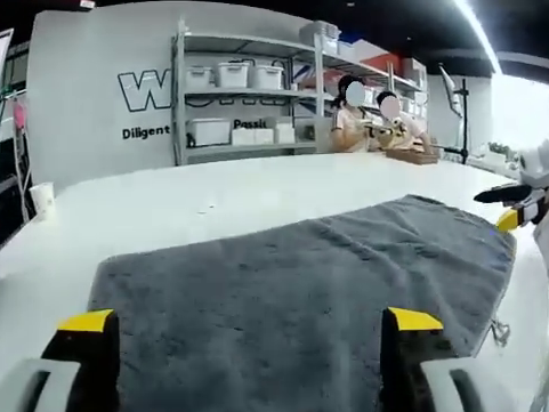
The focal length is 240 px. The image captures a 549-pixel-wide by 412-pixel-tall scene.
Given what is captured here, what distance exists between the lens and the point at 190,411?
0.104 m

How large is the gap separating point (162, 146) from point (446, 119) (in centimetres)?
568.0

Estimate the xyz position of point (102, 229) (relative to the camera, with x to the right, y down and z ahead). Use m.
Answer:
(-0.315, 0.044, 0.361)

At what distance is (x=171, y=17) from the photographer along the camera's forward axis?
1.956 metres

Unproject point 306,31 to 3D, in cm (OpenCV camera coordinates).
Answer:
(48.3, -226.0, 252.9)

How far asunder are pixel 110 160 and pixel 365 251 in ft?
8.709

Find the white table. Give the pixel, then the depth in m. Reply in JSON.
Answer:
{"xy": [162, 208], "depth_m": 0.476}

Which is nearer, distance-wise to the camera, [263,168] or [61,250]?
[61,250]

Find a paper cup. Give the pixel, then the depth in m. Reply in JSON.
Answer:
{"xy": [42, 199], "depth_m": 0.371}

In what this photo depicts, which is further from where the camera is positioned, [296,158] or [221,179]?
[296,158]

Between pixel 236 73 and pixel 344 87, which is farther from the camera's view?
pixel 236 73

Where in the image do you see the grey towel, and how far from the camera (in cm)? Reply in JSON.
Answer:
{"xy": [312, 288], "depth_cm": 23.9}

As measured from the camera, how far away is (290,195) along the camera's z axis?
1.843ft

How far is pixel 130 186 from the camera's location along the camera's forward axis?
0.663m

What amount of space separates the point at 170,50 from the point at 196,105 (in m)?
0.746

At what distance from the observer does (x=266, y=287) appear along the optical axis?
9.45 inches

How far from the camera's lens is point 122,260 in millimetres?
266

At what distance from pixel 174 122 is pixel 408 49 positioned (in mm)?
4734

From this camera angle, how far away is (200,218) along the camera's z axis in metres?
0.425

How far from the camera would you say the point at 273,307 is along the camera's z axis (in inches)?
8.30
